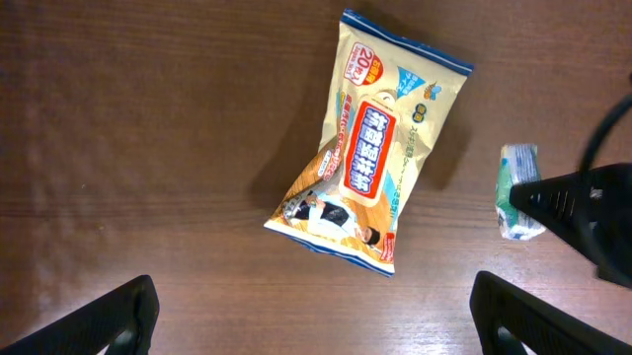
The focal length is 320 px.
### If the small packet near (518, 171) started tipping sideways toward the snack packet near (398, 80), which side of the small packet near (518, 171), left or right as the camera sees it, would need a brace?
left

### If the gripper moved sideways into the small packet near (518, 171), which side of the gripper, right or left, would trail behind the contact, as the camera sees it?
left

